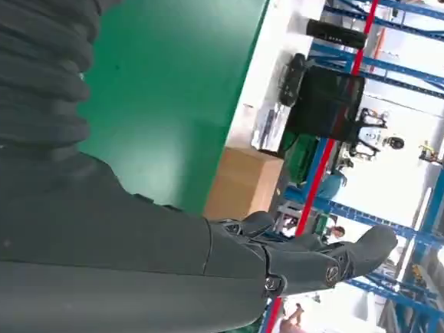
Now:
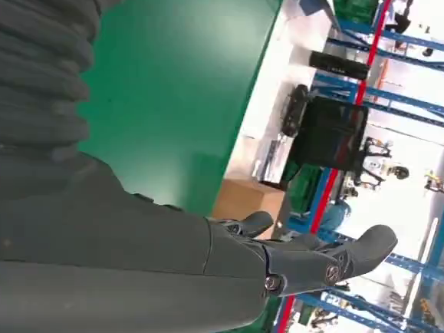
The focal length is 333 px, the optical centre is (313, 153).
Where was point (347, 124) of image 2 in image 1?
[343, 95]
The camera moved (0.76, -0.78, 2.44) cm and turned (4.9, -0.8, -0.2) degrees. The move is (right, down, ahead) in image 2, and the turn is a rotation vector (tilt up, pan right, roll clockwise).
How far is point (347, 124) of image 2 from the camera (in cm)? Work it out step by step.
In image 1: (343, 95)
Lens distortion: small
With the camera's turn undone = (343, 95) rotated by (-4.9, 0.8, 0.2) degrees = (347, 124)
Disparity in x = 347 - 347 = 0 px, too small to triangulate
Estimated depth ≈ 212.2 cm
